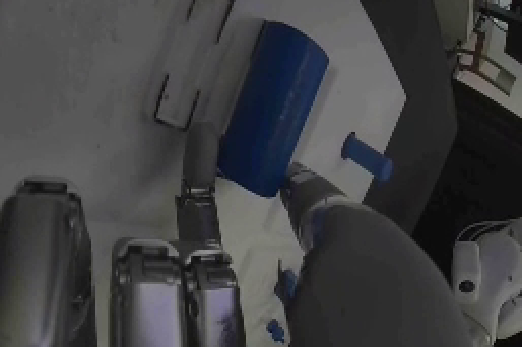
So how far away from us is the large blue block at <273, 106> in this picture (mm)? approximately 119 millimeters
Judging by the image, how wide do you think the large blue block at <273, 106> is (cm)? approximately 3.4 centimeters
